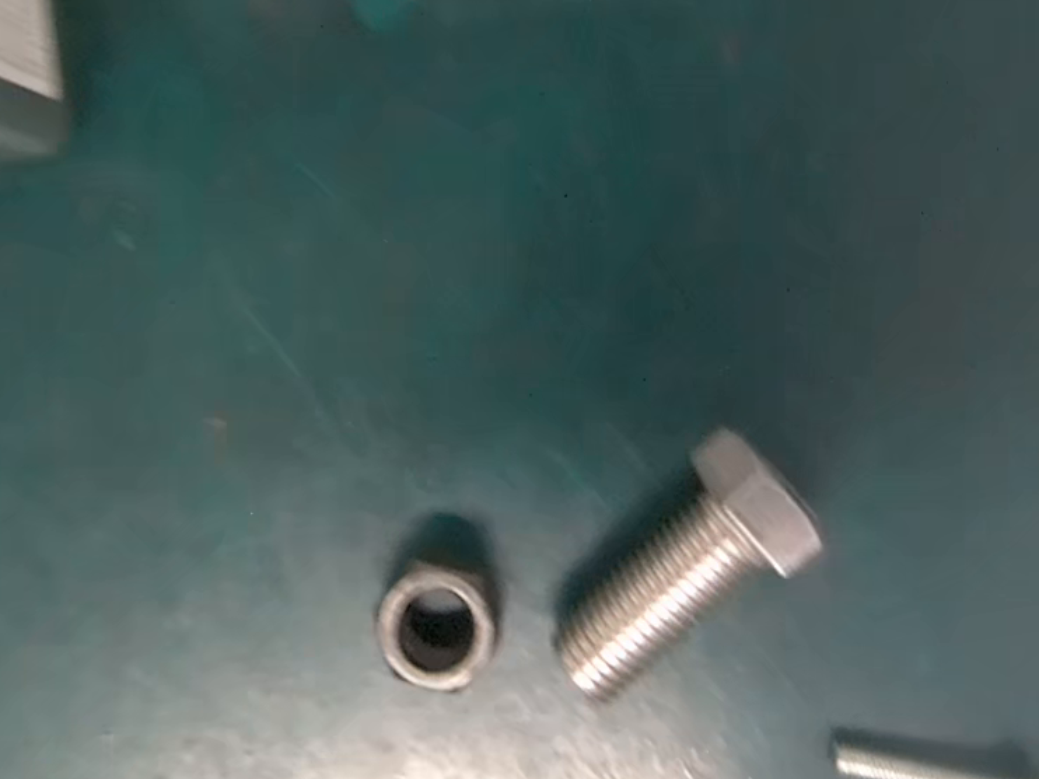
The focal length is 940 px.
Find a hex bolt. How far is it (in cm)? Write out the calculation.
Pixel: (740, 531)
Edges: (563, 668), (782, 480)
Size in pixels = sqrt((782 - 563)^2 + (668 - 480)^2) = 289 px
Real size: about 5.2 cm
Distance from the camera = focal length * real size / size in pixels = 940 * 5.2 / 289 = 16.9 cm
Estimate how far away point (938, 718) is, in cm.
17.5
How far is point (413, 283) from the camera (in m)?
0.180
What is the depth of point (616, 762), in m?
0.180
